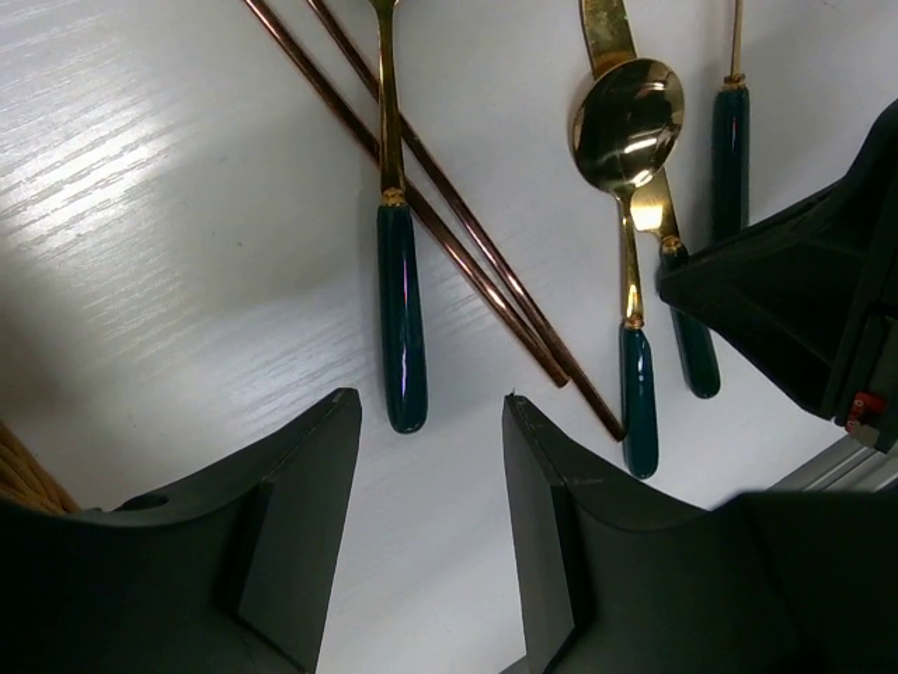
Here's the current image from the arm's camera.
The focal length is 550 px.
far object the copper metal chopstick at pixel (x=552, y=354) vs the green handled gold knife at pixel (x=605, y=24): copper metal chopstick
